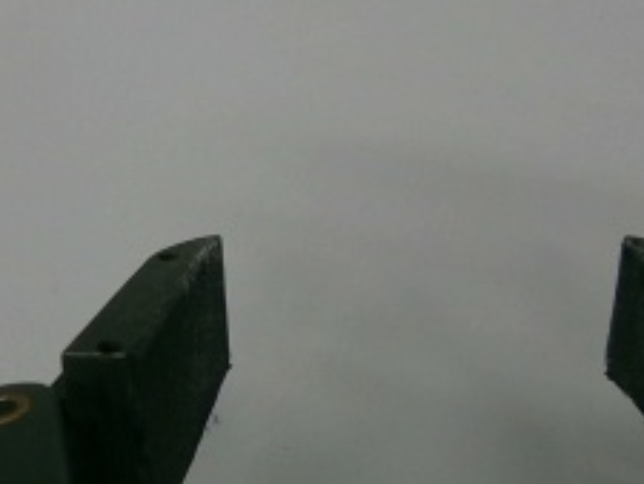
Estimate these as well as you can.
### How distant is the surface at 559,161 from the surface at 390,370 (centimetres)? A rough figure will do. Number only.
7

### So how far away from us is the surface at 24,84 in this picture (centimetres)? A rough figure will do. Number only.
19

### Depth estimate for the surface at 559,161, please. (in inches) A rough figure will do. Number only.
6

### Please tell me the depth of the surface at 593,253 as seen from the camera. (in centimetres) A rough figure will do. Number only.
14

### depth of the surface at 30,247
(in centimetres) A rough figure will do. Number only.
15

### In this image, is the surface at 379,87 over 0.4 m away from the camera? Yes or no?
no

